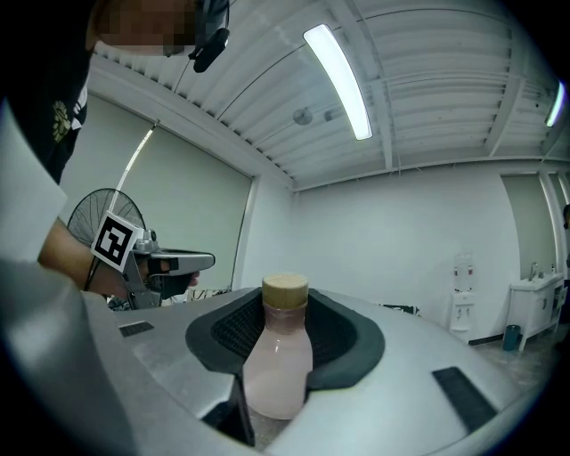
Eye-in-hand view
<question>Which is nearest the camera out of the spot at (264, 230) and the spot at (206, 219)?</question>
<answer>the spot at (206, 219)</answer>
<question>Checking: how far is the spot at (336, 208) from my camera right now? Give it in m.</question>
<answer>2.43 m</answer>
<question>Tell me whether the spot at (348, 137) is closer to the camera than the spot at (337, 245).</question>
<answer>yes</answer>
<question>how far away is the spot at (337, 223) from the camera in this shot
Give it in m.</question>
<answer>2.34 m</answer>
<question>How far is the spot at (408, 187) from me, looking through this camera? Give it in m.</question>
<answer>1.68 m</answer>
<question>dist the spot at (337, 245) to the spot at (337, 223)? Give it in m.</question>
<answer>0.39 m</answer>
